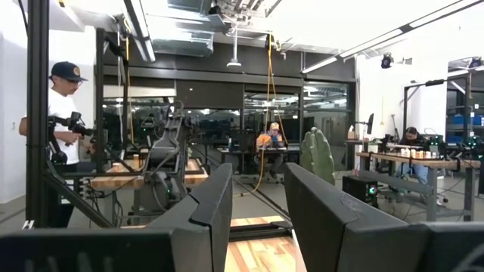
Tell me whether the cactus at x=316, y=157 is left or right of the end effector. Right
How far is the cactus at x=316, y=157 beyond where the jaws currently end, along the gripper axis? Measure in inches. About 13.2 in
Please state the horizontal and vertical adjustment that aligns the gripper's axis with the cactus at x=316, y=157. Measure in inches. 5.4 in right and 6.1 in down
